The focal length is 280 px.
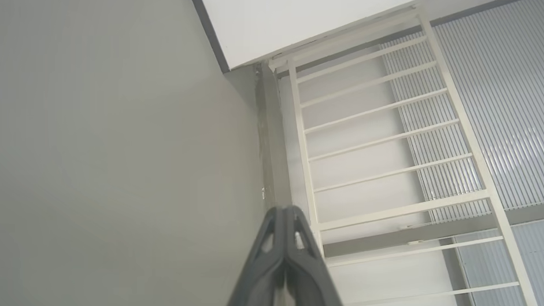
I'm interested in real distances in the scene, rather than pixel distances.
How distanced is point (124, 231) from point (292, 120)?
3.330ft

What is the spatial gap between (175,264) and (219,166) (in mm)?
434

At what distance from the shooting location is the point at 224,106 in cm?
132.1

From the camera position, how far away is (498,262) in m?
1.036

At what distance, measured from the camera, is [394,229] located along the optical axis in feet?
4.018

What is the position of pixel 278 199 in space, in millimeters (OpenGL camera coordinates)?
(33, -212, -1282)

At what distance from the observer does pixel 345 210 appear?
4.204ft

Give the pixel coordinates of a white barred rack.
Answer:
(384, 153)

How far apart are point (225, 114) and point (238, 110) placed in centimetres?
12.9

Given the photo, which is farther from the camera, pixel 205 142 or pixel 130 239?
pixel 205 142

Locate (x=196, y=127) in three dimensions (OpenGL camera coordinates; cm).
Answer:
(-27.9, 9.4, -108.5)

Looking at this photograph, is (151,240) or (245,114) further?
(245,114)

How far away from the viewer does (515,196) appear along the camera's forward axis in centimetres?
111.3

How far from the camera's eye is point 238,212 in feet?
3.811

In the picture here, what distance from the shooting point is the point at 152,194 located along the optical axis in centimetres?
79.7

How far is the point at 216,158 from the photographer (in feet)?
3.724

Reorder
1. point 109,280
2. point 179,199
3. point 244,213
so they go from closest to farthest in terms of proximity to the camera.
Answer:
point 109,280 < point 179,199 < point 244,213

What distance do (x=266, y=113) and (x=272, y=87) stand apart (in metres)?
0.176
